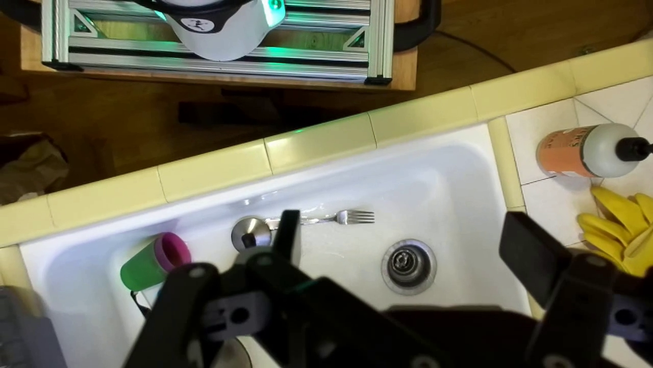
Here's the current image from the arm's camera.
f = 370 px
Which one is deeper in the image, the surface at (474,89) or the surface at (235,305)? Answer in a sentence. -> The surface at (474,89) is the farther one.
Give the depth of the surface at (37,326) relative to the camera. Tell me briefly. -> Looks like 50.0 centimeters.
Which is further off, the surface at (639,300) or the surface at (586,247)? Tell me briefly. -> Probably the surface at (586,247).
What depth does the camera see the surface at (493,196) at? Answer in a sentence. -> The camera is 59.4 centimeters from the surface at (493,196).
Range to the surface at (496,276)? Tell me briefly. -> Roughly 65.3 centimeters from the viewpoint.
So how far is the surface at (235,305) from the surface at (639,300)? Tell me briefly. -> Approximately 11.9 centimeters.
